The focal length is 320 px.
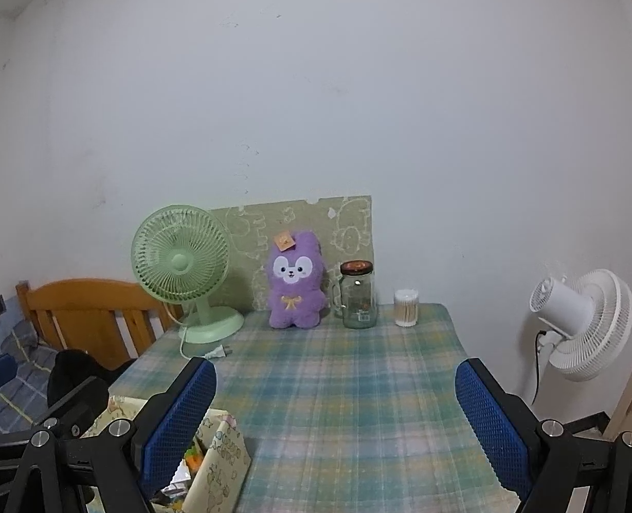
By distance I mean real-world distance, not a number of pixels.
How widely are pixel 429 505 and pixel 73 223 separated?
119.6cm

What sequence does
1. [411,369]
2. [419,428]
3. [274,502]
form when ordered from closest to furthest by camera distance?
1. [274,502]
2. [419,428]
3. [411,369]

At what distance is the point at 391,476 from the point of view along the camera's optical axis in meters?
0.31

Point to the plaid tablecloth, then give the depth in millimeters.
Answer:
(337, 408), 448 millimeters

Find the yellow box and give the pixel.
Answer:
(214, 480)

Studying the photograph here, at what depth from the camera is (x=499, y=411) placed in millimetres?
72

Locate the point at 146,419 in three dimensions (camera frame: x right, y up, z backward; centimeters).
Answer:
(-5.0, -4.6, -7.3)

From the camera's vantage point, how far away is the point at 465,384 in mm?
100

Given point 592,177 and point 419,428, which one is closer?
point 419,428

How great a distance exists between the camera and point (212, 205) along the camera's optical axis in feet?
2.56

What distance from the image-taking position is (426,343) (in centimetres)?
59.4

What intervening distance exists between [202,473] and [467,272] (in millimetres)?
729

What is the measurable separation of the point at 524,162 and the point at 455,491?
742 mm

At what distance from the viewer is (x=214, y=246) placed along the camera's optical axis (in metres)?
0.63

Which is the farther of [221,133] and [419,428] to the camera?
[221,133]

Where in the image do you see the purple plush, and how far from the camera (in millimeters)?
(295, 280), 706 millimeters

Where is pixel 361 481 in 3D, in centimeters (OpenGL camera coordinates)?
(5.1, -26.9, -30.7)

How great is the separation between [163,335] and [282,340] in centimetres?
32.9

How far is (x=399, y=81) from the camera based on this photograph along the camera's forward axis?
64.6cm

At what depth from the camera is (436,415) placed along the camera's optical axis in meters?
0.40
